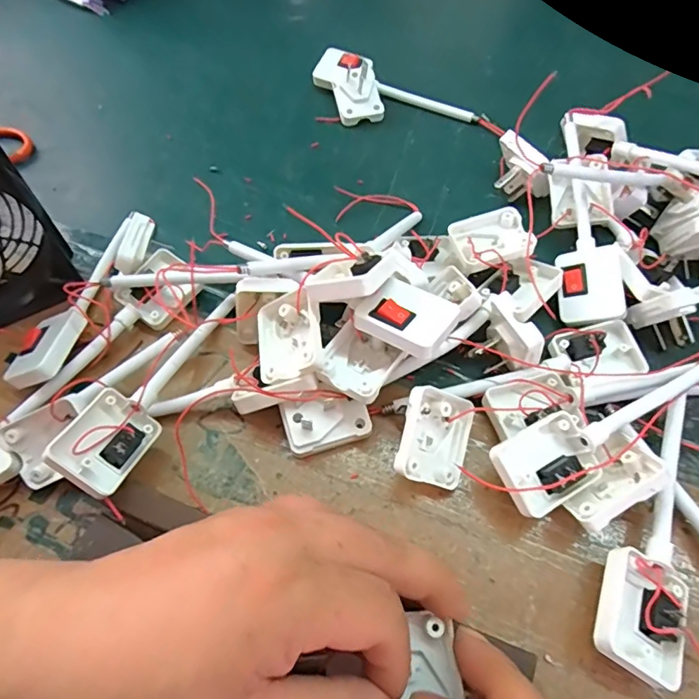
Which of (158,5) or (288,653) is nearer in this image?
(288,653)

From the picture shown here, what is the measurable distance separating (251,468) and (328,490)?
0.04 meters

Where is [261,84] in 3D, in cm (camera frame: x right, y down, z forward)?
(-8.3, -25.2, 48.5)

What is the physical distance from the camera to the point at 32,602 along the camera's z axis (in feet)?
0.56

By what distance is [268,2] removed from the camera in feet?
1.86

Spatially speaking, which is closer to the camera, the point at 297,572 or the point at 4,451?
the point at 297,572

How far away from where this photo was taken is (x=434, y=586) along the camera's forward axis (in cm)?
19.9

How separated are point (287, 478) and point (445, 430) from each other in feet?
0.30

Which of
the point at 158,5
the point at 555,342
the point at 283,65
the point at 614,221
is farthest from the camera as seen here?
the point at 158,5

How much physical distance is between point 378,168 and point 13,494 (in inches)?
13.30

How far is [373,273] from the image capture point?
26.1 cm

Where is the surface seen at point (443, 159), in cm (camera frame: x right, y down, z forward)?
(7.8, -15.7, 42.3)

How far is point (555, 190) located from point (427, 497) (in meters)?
0.24

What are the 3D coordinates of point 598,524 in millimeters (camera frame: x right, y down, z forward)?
(115, 81, 236)

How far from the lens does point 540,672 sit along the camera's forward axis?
0.756ft

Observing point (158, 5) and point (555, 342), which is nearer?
point (555, 342)

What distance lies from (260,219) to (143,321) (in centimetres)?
12.3

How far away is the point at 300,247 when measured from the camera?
326 millimetres

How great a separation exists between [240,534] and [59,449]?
121mm

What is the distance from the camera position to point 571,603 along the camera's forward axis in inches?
9.61

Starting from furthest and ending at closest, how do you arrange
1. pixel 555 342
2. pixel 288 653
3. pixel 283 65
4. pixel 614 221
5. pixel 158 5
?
pixel 158 5
pixel 283 65
pixel 614 221
pixel 555 342
pixel 288 653

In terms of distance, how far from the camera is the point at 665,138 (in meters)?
0.42

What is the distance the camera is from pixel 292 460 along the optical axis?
28.6cm
